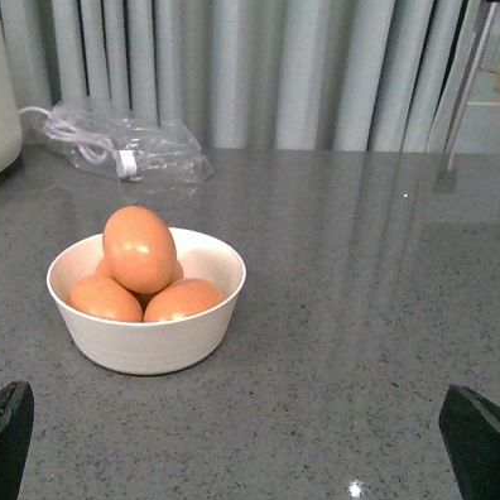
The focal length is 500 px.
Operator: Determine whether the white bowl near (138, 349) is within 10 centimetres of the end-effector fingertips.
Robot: No.
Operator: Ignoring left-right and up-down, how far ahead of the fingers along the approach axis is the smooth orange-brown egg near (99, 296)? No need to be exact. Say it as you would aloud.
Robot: Seventeen centimetres.
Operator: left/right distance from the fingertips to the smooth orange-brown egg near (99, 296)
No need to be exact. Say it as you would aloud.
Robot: Six centimetres to the left.
